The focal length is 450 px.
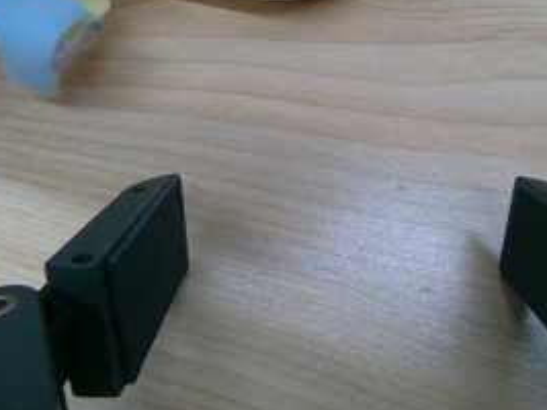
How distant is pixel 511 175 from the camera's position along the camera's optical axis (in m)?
0.11

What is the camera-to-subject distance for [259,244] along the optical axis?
0.11m

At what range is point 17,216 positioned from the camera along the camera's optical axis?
0.11 metres

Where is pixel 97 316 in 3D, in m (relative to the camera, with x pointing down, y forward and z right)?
(0.015, 0.064, -0.024)

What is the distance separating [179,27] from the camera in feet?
0.46

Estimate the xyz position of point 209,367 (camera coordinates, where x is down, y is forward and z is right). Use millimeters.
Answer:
(34, 95, -13)

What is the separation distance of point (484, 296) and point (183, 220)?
0.07 metres

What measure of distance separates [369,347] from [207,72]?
87 millimetres

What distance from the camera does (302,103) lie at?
0.12 metres

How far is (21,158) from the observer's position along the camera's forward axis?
122mm

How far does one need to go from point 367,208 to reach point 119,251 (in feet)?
0.20

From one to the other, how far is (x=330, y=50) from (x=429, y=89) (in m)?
0.03

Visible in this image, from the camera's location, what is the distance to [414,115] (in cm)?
11.9

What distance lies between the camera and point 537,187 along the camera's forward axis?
0.07 m

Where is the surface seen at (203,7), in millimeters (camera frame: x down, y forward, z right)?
(-64, 142, -22)

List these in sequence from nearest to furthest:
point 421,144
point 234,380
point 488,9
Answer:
point 234,380 < point 421,144 < point 488,9

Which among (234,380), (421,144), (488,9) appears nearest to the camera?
(234,380)

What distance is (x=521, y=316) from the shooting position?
94 mm

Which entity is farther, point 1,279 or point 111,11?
point 111,11

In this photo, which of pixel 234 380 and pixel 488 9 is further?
pixel 488 9

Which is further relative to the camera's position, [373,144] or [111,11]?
[111,11]

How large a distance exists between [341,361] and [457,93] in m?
0.08
